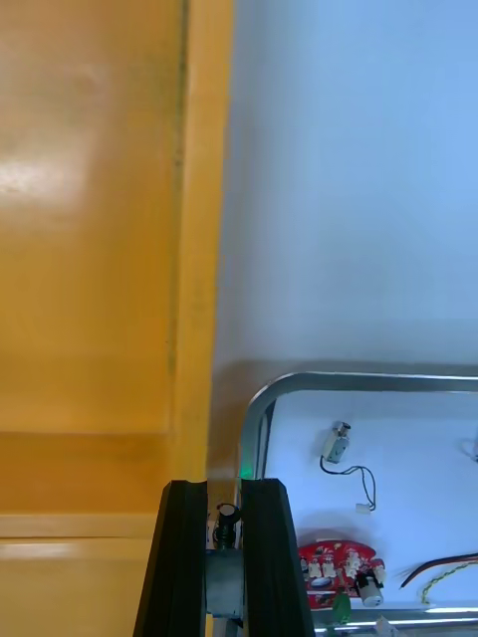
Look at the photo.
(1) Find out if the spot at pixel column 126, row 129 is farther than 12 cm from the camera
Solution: yep
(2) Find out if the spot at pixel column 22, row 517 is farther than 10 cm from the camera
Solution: yep
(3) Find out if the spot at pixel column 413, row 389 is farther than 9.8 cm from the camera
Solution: yep
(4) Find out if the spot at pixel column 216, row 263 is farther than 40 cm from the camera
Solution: nope
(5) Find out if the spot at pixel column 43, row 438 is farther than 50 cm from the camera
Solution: nope
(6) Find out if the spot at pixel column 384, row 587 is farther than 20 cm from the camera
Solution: yep
